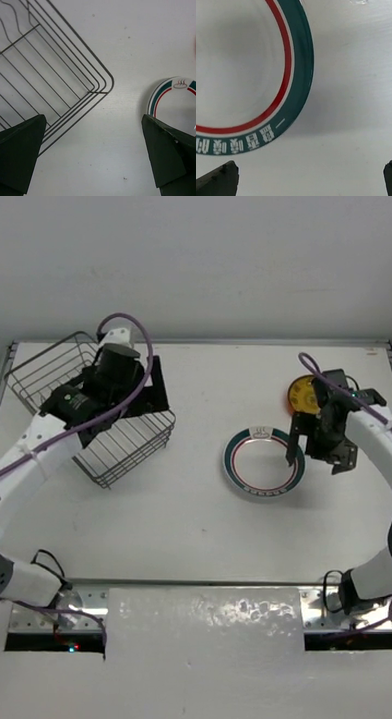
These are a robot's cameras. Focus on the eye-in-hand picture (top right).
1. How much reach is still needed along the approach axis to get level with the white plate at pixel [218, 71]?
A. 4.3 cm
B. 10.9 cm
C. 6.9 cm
B.
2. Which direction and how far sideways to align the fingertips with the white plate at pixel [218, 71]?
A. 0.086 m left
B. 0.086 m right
A.
